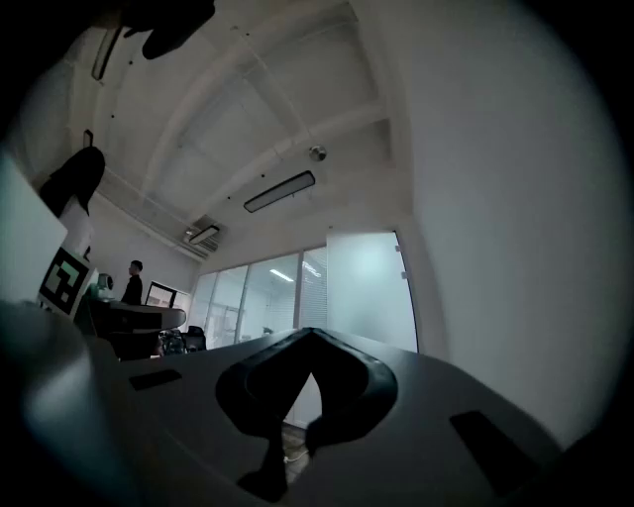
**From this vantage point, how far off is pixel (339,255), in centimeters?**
150.9 centimeters

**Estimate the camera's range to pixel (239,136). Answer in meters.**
1.785 meters

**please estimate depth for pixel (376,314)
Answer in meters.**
1.266 meters

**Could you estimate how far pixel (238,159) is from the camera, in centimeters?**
213.9 centimeters

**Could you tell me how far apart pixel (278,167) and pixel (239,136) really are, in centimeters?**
84.6 centimeters

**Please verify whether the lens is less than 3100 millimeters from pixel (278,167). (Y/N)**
Y

